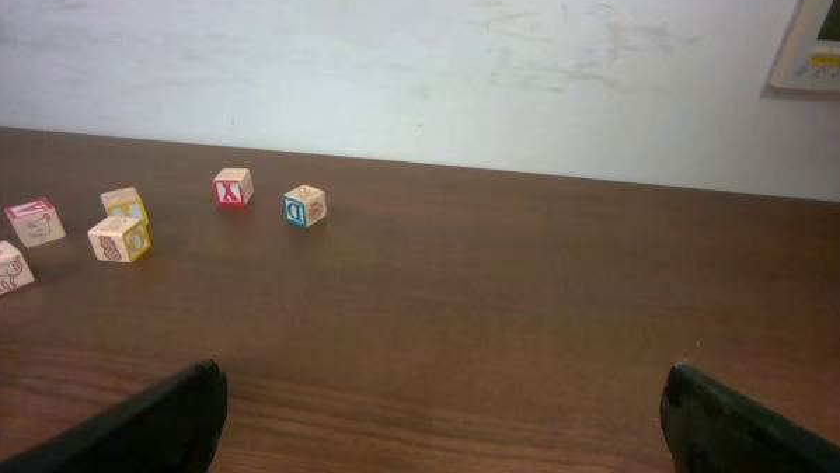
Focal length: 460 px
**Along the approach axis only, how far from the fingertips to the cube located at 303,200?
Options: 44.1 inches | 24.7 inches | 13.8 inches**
13.8 inches

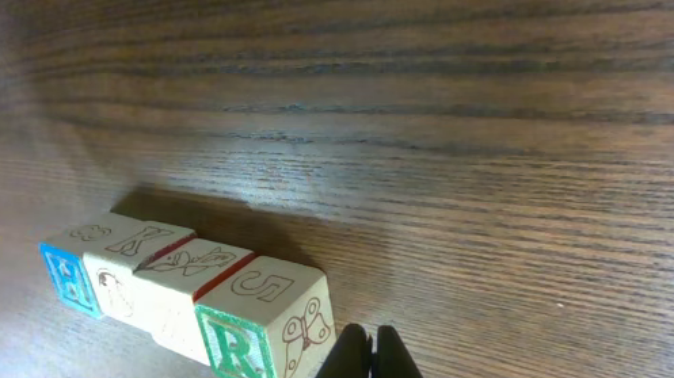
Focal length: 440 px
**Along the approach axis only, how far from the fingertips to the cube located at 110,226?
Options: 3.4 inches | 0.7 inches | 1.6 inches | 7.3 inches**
3.4 inches

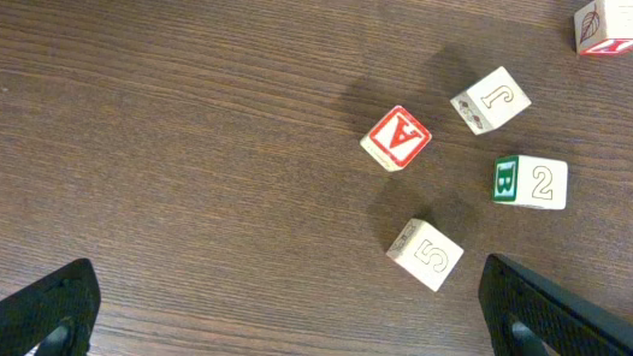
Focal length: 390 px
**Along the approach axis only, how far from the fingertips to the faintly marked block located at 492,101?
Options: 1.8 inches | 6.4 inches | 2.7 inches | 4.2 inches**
6.4 inches

